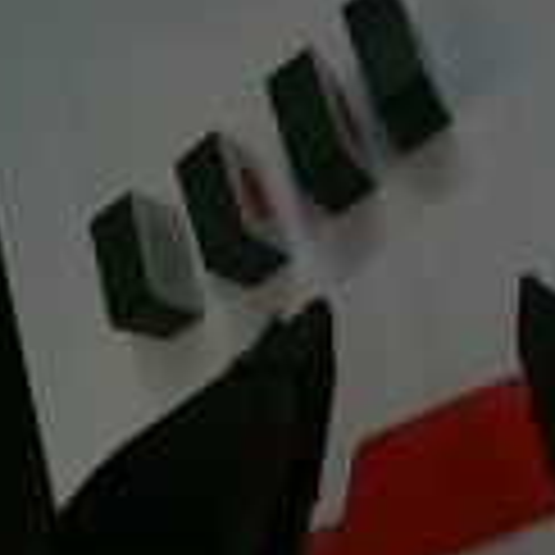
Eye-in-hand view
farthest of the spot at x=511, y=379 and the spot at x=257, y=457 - the spot at x=511, y=379
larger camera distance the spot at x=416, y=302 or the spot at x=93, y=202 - the spot at x=93, y=202
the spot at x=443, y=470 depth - 25.1 centimetres
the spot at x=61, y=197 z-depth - 34.8 centimetres
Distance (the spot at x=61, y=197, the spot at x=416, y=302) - 17.5 centimetres
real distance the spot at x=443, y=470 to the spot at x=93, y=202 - 18.3 centimetres
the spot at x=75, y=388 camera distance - 32.7 centimetres
